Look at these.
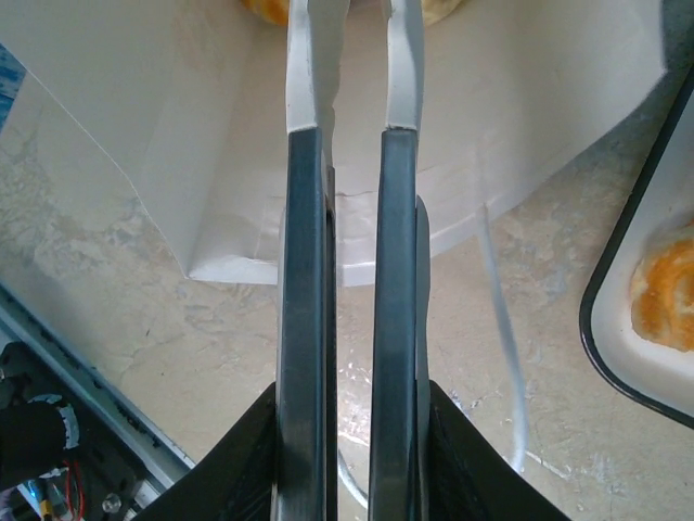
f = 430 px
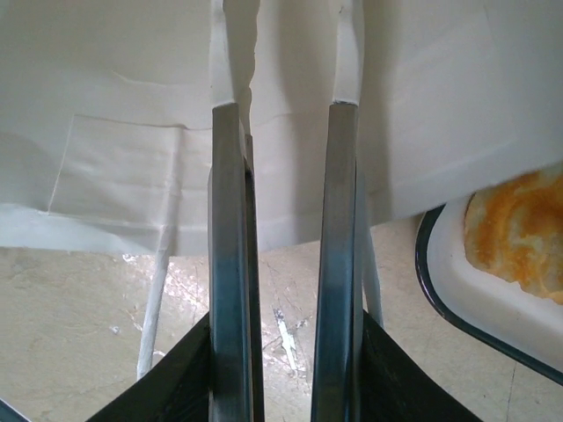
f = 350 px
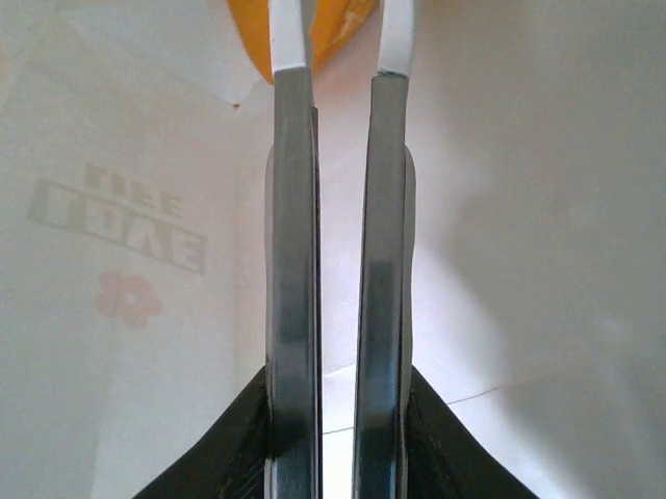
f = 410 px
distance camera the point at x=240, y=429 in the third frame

Approximately 6.5 cm.

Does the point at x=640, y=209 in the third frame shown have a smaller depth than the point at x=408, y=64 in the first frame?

No.

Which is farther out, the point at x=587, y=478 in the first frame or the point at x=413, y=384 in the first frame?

The point at x=587, y=478 in the first frame.

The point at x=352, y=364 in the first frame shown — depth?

Approximately 29.4 cm.

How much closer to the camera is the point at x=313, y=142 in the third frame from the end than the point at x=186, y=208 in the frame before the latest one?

11.2 cm.

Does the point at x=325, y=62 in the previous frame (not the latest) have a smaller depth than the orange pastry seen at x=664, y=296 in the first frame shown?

Yes.

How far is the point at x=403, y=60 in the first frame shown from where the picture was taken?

Approximately 9.3 cm.

